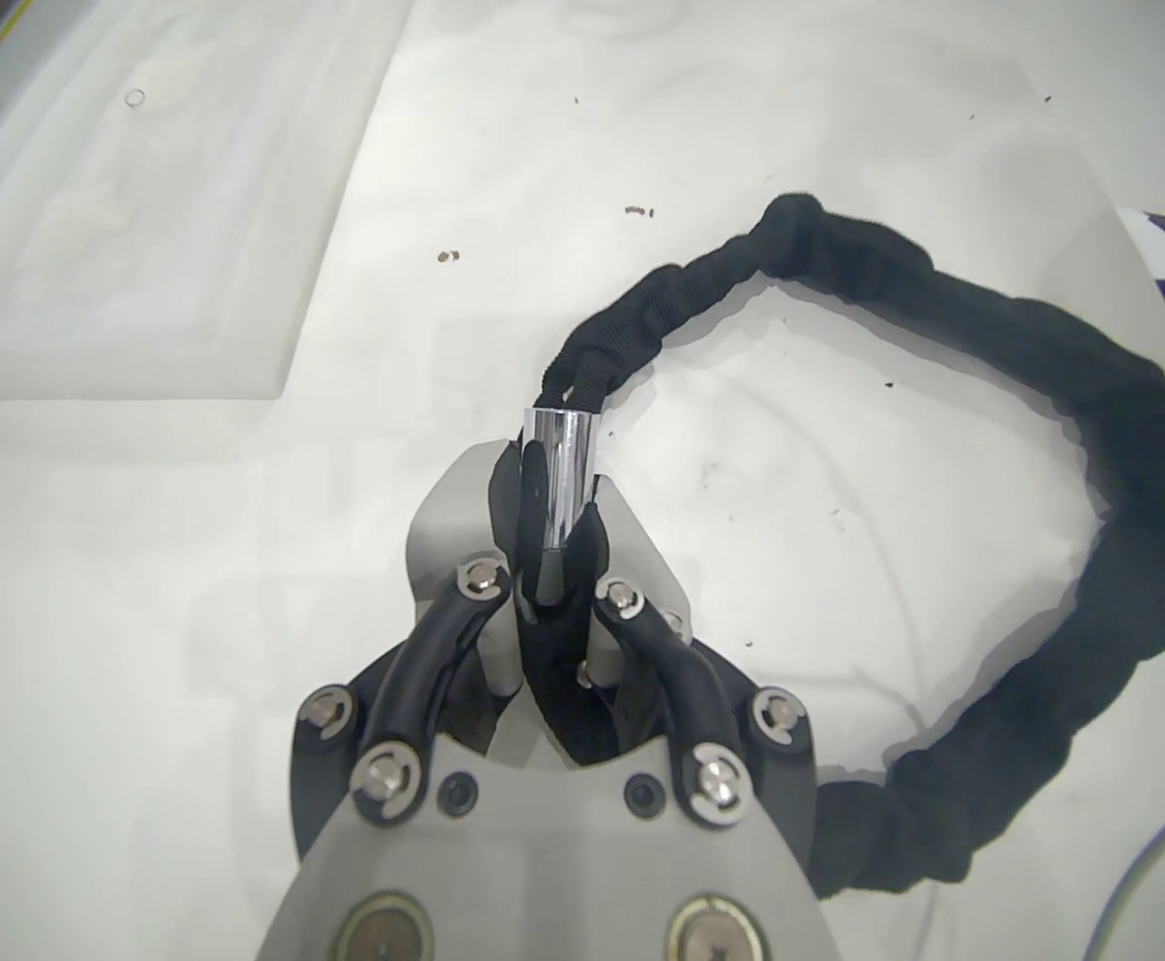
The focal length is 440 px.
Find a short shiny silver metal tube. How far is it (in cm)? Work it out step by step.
Position in the image: (560, 441)
Edge pixels: (545, 605), (563, 409)
Apparent size = √((563 - 545)² + (605 - 409)²) = 197 px
Physical size ≈ 5.1 cm
Distance from the camera = focal length · physical size / apparent size = 440 · 5.1 / 197 = 11.4 cm
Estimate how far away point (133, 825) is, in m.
0.126
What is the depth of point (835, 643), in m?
0.125
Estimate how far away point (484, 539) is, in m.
0.093
